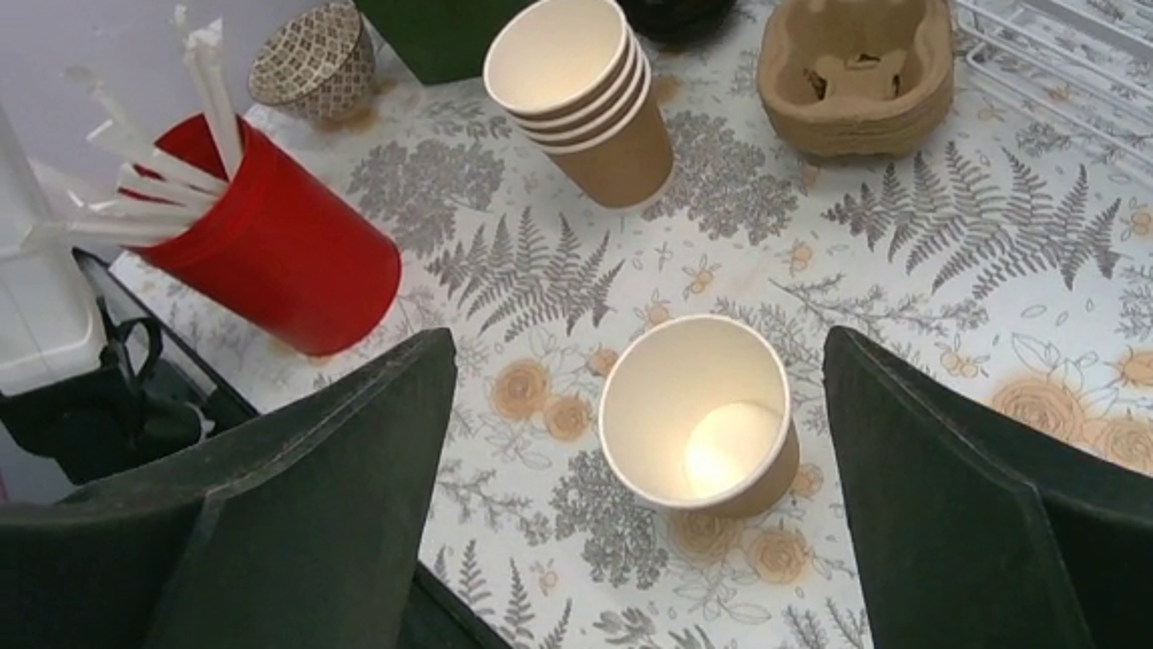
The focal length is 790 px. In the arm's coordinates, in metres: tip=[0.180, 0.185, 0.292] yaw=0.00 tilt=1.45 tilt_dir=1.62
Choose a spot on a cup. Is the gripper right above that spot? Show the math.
Cup: at (698, 437)
Where the gripper would land: (858, 589)
Gap right in the picture ≈ -0.075 m
Gap up in the picture ≈ 0.083 m
Picture right, in the arm's axes = (cos(yaw), sin(yaw)) = (cos(0.00), sin(0.00)) = (1.000, 0.000)
Picture up, in the arm's axes = (-sin(yaw), cos(yaw)) = (0.000, 1.000)
Move = gap right × picture right + gap up × picture up = -0.075 × (1.000, 0.000) + 0.083 × (0.000, 1.000) = (-0.075, 0.083) m
Goal = tip + move = (0.180, 0.185) + (-0.075, 0.083) = (0.105, 0.268) m
Length of the move = √((-0.075)² + 0.083²) = 0.112 m
Lined up (within 0.02 m)? 0.112 ≥ 0.02, so no
